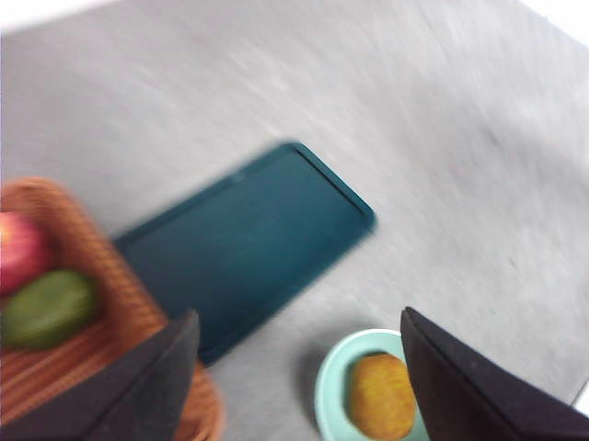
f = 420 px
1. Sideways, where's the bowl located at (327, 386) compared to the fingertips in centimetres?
right 2.3 cm
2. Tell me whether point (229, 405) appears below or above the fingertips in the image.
below
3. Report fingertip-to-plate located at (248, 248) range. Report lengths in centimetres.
~32.7 cm
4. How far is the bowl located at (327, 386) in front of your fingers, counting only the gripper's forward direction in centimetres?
~20.4 cm
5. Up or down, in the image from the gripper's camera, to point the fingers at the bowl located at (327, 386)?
down
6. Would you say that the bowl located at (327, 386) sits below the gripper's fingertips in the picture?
yes
